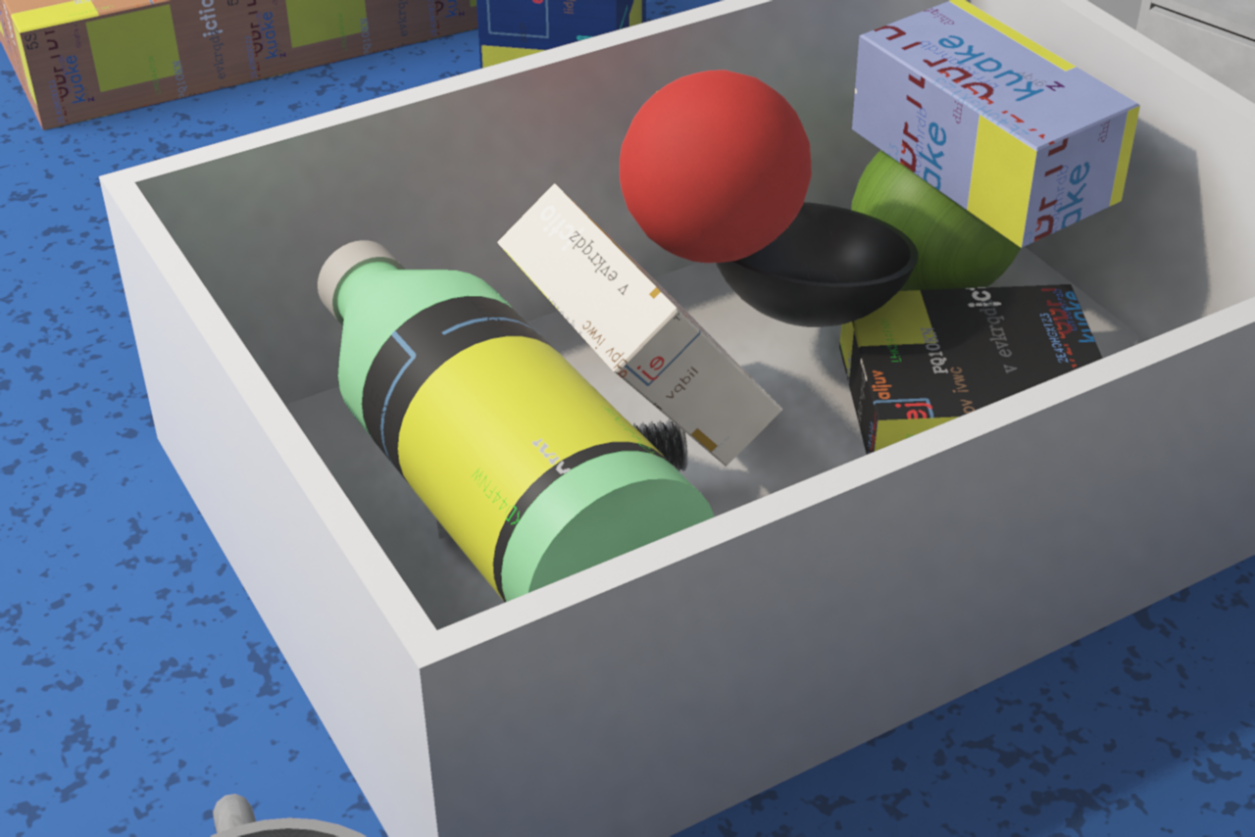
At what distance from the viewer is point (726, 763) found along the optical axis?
55.6 cm

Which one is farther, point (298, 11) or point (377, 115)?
point (298, 11)

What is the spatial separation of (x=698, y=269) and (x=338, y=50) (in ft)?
0.838

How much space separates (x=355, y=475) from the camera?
0.685m

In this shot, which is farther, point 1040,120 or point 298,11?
point 298,11

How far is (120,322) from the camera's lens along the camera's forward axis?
0.762 meters

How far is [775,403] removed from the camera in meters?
0.642

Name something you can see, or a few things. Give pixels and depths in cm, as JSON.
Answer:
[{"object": "box", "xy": [638, 326], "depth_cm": 59.3}]

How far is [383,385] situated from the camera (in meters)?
0.572

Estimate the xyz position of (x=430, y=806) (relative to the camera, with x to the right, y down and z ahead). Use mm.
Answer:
(-54, 106, 497)

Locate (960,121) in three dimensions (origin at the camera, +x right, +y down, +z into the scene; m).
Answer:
(0.123, -0.110, 0.674)

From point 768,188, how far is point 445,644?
24.3 cm

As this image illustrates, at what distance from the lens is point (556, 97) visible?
0.698 m

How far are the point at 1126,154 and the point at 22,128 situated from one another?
0.520 m

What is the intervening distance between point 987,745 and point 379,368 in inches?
9.08

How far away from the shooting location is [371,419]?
58.2 centimetres

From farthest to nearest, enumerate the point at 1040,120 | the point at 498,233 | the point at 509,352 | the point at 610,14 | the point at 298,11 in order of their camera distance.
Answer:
the point at 298,11 > the point at 610,14 > the point at 498,233 > the point at 1040,120 > the point at 509,352

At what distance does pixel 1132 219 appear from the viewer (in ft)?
2.393
